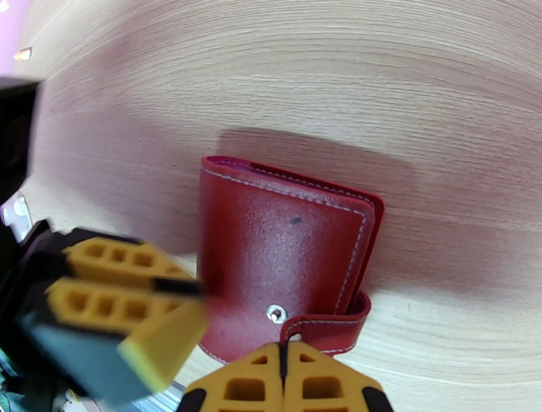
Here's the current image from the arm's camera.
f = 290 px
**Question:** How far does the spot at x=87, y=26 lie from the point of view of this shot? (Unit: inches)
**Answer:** 6.0 in

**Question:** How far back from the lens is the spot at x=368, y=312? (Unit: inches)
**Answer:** 3.8 in

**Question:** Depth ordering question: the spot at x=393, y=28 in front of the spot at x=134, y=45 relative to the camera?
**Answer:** Yep

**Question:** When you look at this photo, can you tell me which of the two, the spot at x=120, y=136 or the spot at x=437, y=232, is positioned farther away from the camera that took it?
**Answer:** The spot at x=120, y=136

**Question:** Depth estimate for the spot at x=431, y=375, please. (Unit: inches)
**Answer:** 4.3 in

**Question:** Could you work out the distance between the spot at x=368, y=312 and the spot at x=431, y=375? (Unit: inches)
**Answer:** 2.6 in

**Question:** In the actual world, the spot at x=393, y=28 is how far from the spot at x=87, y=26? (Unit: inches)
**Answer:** 9.2 in

